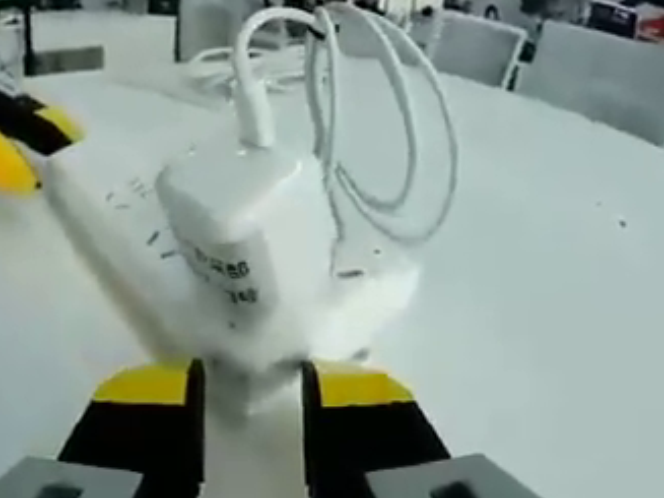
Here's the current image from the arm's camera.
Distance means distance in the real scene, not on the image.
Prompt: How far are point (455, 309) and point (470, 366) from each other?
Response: As the crow flies, point (455, 309) to point (470, 366) is 3.7cm.

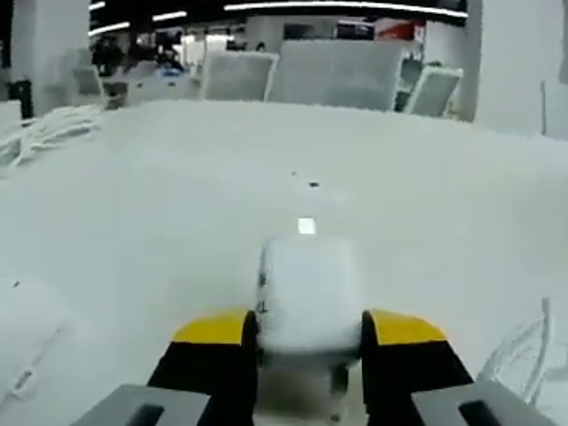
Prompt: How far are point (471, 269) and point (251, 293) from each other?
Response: As the crow flies, point (471, 269) to point (251, 293) is 13.7cm.

